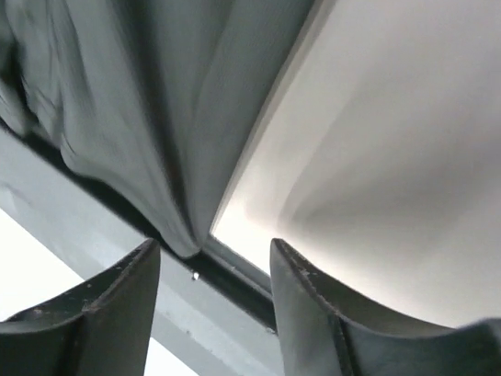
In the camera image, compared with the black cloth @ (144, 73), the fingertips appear lower.
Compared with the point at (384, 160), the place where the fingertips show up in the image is lower.
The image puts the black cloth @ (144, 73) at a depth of 14.3 centimetres.
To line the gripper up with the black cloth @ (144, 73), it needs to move 2.7 centimetres left.
